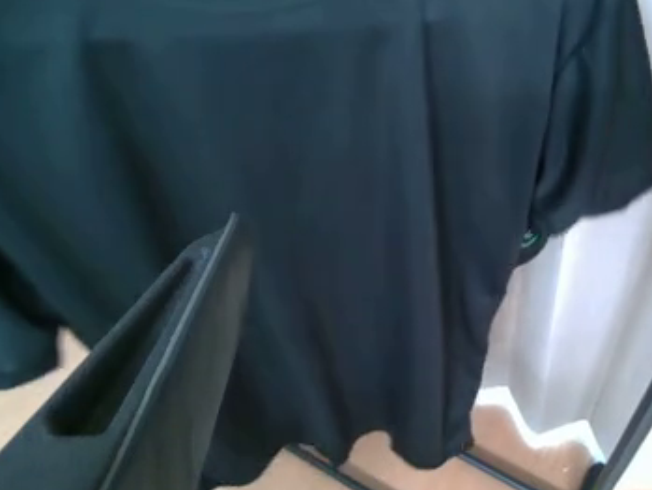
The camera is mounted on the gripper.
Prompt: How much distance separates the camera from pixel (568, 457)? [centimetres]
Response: 127.5 cm.

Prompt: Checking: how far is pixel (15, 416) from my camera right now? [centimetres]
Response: 132.2 cm.

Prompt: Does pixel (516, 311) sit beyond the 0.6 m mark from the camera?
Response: Yep.

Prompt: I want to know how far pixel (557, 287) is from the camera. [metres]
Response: 0.771 m.

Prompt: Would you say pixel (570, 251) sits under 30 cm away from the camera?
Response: Nope.

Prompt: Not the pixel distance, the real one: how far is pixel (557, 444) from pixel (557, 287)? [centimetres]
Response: 68.0 cm.

